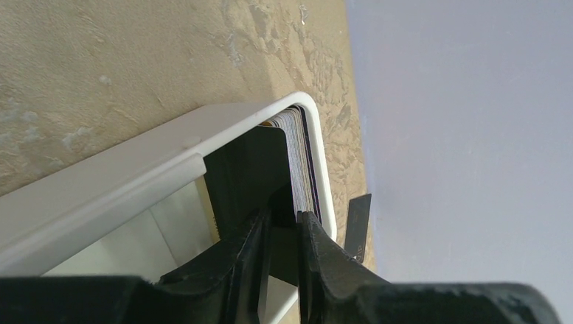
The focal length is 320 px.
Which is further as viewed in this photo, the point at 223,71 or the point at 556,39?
the point at 556,39

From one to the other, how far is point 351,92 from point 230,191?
0.571 ft

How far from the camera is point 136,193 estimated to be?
94 millimetres

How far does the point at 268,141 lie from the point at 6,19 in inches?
3.95

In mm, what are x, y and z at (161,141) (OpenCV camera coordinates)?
(-50, -8, 128)

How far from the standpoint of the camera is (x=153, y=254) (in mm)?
161

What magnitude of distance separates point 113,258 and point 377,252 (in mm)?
330

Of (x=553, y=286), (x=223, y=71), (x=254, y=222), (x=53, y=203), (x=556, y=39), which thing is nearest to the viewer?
(x=53, y=203)

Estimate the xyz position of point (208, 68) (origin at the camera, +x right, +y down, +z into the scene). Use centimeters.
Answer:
(-4.2, -5.1, 17.3)

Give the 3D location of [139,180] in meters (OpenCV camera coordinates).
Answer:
(-0.044, 0.006, 0.096)

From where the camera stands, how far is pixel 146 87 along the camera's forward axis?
5.84 inches

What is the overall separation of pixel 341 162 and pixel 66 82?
0.224 m

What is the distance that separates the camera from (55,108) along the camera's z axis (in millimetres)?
123

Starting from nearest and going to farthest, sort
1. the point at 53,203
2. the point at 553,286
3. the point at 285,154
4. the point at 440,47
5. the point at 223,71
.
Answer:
1. the point at 53,203
2. the point at 285,154
3. the point at 223,71
4. the point at 440,47
5. the point at 553,286

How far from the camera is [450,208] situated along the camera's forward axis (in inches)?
12.19

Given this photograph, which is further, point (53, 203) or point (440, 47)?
point (440, 47)

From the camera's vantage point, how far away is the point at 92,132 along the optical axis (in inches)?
5.28

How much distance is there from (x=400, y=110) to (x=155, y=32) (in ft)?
0.732

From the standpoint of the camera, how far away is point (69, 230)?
0.082m

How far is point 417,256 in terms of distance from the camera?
36.6 centimetres

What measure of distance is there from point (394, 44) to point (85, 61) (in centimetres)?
23.1

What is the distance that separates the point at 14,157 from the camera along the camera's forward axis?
0.116 meters

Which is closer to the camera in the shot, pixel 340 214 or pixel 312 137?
pixel 312 137
